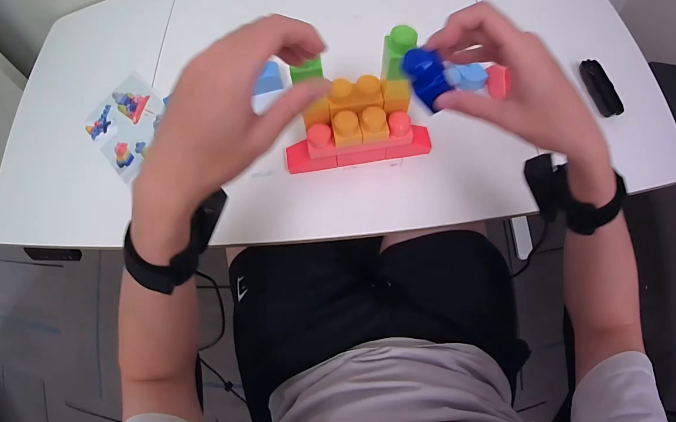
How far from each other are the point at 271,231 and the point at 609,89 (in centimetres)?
62.5

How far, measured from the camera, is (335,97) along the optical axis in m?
0.392

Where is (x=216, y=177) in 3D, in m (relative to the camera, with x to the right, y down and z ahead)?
(-0.077, -0.021, 0.219)

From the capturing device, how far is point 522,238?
1163mm

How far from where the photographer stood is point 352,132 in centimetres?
40.7

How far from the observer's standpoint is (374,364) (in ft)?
1.303

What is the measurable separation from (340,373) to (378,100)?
325 mm

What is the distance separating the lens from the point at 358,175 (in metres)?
0.480

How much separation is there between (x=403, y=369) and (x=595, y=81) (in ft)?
1.868

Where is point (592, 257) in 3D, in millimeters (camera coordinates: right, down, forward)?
(247, 52, 284)

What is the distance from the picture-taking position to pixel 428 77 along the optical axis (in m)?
0.256

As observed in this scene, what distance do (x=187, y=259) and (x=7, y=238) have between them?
1.891ft

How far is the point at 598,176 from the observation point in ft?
0.756

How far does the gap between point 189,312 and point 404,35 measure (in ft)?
1.116

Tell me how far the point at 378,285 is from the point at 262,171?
232mm

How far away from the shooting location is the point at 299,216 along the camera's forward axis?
488 mm

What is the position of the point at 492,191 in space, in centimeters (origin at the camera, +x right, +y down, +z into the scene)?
(21.6, -2.4, 47.0)

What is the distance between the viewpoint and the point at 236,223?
488 mm

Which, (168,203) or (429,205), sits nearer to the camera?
(168,203)
